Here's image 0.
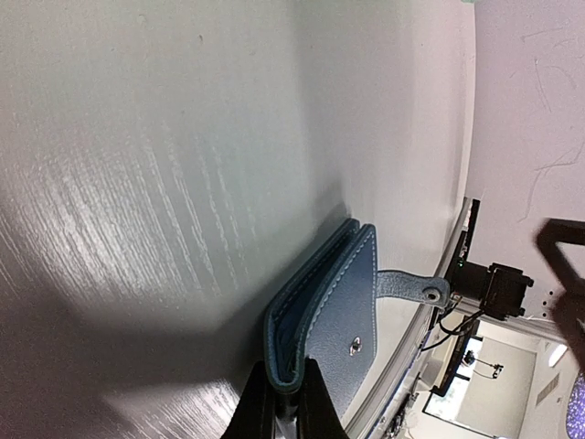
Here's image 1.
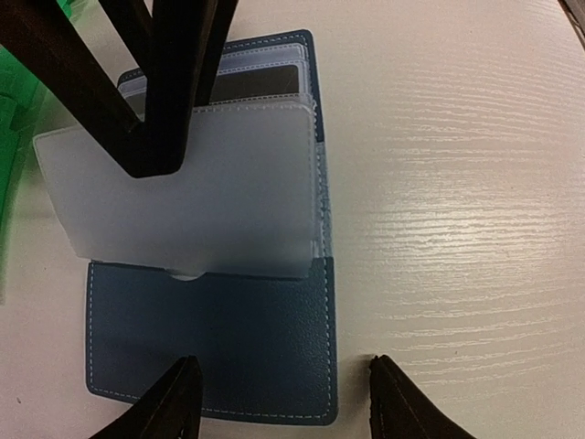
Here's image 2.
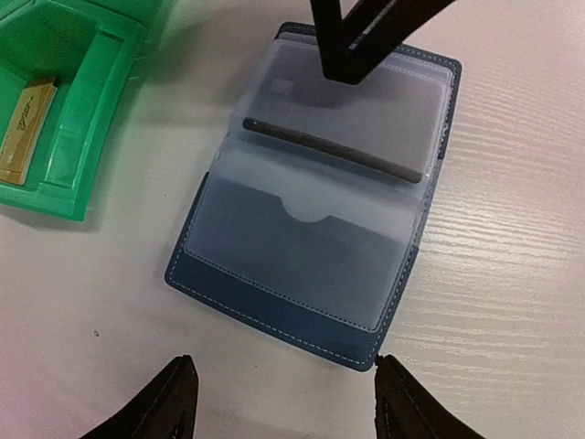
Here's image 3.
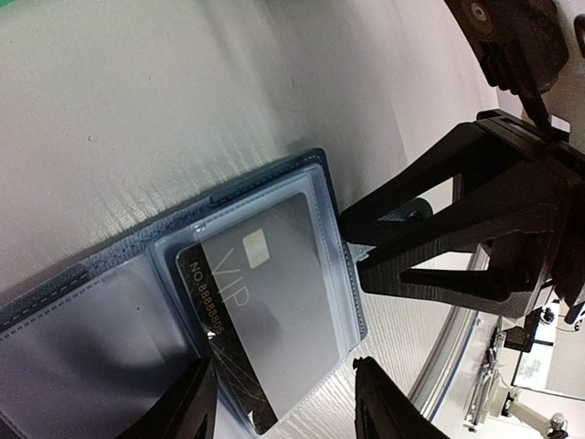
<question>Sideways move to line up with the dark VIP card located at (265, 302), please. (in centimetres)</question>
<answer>left 0.6 centimeters</answer>
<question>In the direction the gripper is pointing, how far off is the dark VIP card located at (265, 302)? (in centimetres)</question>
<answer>2.3 centimeters</answer>
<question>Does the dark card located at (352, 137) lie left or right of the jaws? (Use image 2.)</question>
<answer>right</answer>
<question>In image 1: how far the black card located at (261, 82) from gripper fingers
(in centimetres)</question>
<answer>11.3 centimeters</answer>
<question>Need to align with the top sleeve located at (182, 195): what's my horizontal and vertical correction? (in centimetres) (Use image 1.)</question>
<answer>left 2.9 centimeters, then up 5.5 centimeters</answer>
